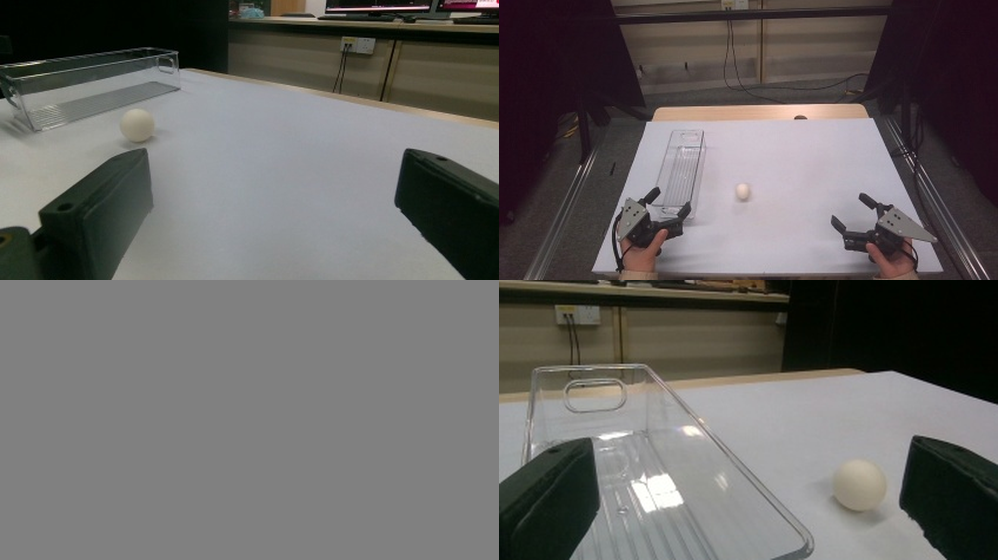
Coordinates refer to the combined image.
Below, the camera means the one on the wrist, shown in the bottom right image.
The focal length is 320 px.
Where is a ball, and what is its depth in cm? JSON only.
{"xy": [860, 485], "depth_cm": 23.1}
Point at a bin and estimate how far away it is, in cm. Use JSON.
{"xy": [647, 488], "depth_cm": 25.2}
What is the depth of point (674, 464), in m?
0.261
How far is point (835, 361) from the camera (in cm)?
140.1
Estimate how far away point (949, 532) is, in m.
0.066
